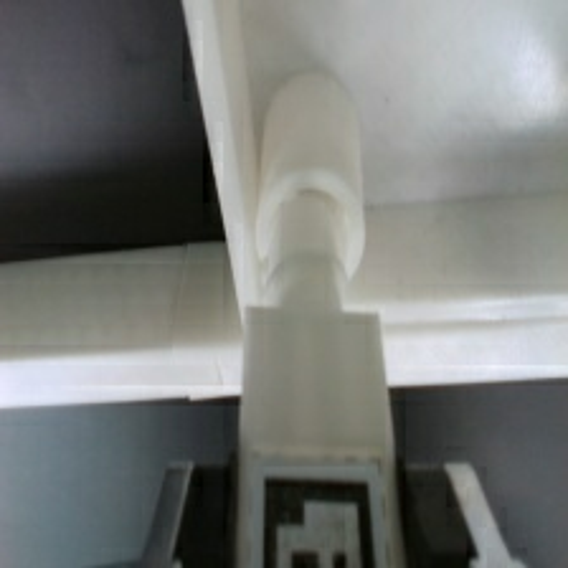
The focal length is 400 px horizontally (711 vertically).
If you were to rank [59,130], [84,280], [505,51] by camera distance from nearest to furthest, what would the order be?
[505,51], [59,130], [84,280]

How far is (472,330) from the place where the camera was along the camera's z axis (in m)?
0.145

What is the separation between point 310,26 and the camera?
12.3cm

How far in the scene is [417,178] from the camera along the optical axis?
148mm

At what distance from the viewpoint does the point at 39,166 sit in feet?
0.511

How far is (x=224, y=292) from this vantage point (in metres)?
0.160

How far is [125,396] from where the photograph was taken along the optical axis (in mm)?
167

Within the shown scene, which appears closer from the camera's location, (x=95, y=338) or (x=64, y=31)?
(x=64, y=31)

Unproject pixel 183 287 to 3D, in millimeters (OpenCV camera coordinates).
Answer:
(-42, 2, 163)

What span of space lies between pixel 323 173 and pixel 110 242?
115mm

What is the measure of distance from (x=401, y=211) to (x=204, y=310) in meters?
0.080

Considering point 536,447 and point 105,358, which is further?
point 536,447

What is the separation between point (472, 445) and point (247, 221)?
7.30 inches

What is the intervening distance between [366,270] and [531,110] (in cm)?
6.2

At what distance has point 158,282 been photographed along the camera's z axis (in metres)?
0.166

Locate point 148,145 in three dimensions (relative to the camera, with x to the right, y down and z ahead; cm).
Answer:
(-5.2, -2.8, 14.9)

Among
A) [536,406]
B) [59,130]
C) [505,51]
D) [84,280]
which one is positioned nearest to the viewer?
[505,51]

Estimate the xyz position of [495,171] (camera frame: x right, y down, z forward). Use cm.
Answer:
(7.5, -2.2, 14.5)

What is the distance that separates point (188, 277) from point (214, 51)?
75 mm

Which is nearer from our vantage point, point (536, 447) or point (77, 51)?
point (77, 51)

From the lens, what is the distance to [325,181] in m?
0.096

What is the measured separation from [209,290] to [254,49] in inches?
2.36

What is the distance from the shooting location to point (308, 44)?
0.124 metres
